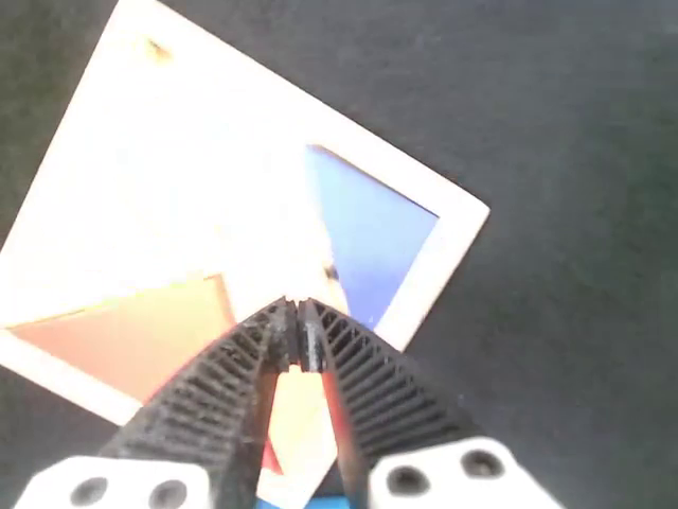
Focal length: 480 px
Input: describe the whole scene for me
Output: A pale square tray or board with colored sections, including a blue one and an orange one, lies at an angle on a dark surface. A gripper with dark ribbed fingers reaches in from the bottom, its tips closed together over the tray. The lighting is very bright, so much of the tray is washed out to white.
Input: Please verify whether the lens is less than 7.7 centimeters from the square wooden tray @ (461,216).
Output: nope
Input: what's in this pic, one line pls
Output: A gripper with ribbed black fingers over a pale, overexposed square tray with blue and orange areas on a dark surface.
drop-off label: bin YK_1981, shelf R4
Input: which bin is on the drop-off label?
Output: The bin on the label is YK_1981.
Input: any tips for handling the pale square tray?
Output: Grip it gently by its outer edge and keep it level so nothing loose slides out.
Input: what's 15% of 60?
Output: It's 9
